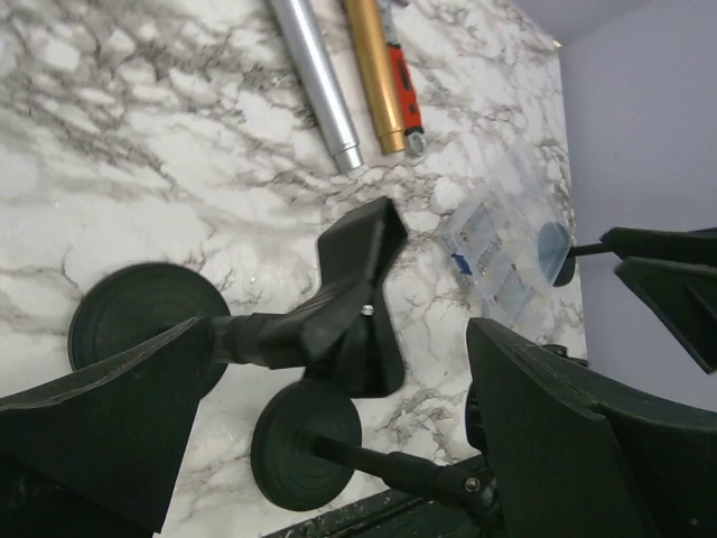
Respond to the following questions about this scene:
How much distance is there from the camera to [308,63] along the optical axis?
404 mm

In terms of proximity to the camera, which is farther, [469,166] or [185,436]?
[469,166]

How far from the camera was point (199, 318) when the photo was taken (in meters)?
0.14

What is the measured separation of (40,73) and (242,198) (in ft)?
0.51

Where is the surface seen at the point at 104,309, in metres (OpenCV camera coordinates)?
(-0.168, 0.023, 0.286)

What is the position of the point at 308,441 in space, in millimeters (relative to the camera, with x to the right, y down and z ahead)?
(-45, 142, 374)

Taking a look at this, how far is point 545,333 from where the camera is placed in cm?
70.2

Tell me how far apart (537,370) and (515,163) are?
26.20 inches

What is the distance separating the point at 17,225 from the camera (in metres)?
0.27

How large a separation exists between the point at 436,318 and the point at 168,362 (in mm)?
437

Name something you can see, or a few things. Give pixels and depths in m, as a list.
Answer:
- stand clip (356, 286): 0.163 m

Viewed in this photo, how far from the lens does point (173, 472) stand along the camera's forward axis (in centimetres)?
11.6

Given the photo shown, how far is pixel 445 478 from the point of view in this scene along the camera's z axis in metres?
0.27

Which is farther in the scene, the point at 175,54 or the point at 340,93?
the point at 340,93

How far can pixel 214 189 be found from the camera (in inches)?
14.11

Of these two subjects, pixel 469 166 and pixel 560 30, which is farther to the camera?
pixel 560 30

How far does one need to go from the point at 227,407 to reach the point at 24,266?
17.0cm

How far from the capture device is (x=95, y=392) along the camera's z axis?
0.08 metres
